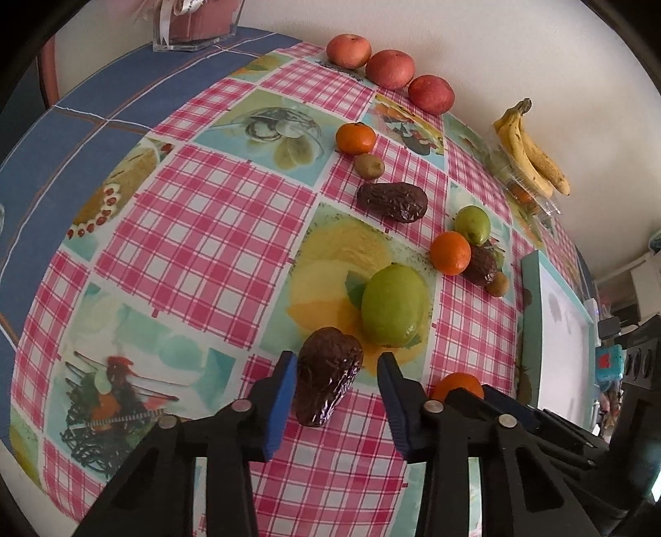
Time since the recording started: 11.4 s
[request] how about the checked tablecloth at pixel <198, 215>, is it farther than 80 mm from the camera
[reply] Yes
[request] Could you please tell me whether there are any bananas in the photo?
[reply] Yes, there are.
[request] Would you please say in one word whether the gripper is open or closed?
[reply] Open
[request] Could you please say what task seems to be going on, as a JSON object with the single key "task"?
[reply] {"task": "picking up a dark wrinkled item from the table"}
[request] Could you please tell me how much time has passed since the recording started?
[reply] 11.4 s
